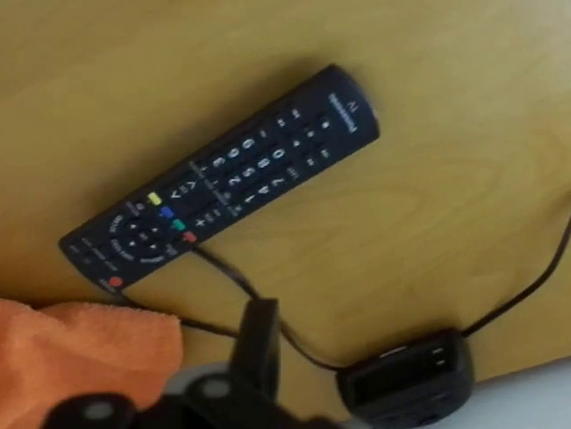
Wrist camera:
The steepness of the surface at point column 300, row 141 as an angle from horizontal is 1 degree.
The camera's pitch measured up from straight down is 32 degrees.
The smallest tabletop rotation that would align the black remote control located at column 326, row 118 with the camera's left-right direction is 35 degrees.
